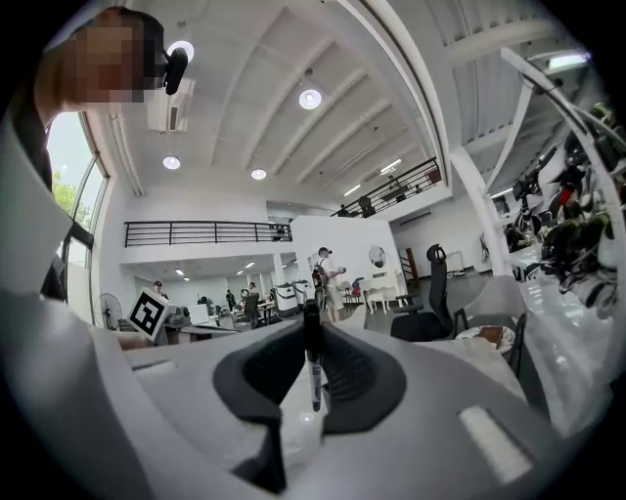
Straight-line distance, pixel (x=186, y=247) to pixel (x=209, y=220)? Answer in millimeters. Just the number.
1391

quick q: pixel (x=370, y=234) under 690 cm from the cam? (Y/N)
Y

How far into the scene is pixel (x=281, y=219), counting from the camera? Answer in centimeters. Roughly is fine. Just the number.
736

